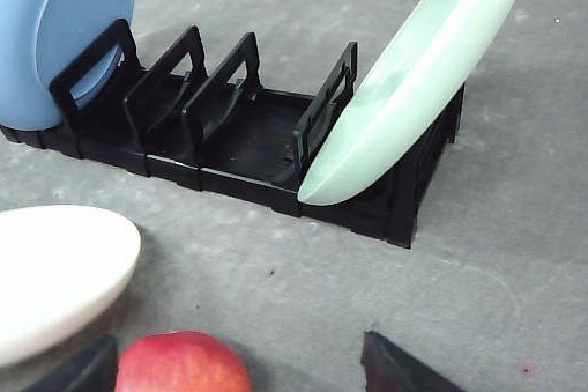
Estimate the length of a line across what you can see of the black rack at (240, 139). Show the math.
Real size: about 12.9 cm
Edge pixels: (211, 191), (253, 33)
Size in pixels = sqrt((253 - 211)^2 + (191 - 33)^2) = 163 px
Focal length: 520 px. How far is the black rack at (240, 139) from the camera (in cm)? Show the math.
Distance = focal length * real size / size in pixels = 520 * 12.9 / 163 = 41.2 cm
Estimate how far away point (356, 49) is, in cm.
38.9
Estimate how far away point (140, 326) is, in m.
0.352
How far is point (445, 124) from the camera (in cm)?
35.9
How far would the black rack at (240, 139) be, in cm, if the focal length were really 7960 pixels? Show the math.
Distance = focal length * real size / size in pixels = 7960 * 12.9 / 163 = 630.0 cm
